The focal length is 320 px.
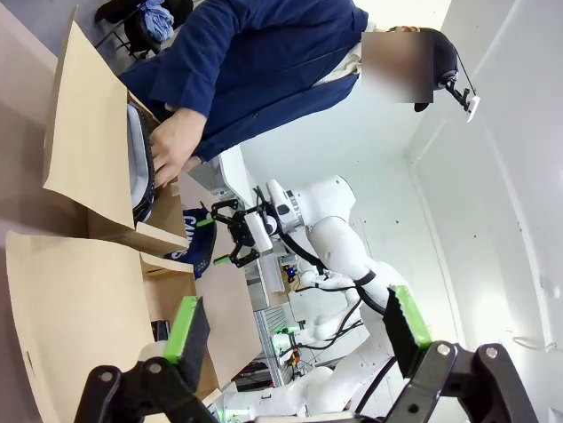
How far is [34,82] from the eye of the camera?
330mm

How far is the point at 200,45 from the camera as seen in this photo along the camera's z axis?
497mm

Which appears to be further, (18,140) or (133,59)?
(133,59)

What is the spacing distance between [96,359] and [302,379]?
86.2 centimetres

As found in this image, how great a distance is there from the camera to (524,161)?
67.92 inches

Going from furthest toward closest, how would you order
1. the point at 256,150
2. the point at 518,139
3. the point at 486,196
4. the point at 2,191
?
the point at 256,150 > the point at 486,196 > the point at 518,139 > the point at 2,191

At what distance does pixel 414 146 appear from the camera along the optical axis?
340.4 cm

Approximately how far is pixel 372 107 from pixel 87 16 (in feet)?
8.45

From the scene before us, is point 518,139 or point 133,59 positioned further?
point 133,59

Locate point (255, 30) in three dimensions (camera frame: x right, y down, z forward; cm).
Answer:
(-5.7, -39.5, 62.7)

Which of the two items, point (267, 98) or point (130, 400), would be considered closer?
point (130, 400)

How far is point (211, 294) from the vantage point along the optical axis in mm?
838

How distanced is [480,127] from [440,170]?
854mm

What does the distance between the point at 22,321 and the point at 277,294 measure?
2193mm

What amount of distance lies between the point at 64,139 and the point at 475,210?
2907mm

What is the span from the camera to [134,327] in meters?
0.33

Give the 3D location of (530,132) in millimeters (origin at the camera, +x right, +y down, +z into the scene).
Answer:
(1606, -512, 1595)

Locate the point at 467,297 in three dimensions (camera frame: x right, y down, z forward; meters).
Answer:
(1.838, 0.841, 2.742)

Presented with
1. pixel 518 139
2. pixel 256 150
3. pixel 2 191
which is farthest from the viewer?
pixel 256 150

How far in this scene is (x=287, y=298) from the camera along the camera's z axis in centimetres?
247.8

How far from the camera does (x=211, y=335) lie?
74.3cm

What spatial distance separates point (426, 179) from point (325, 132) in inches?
48.91

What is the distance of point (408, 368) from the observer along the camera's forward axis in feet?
0.35
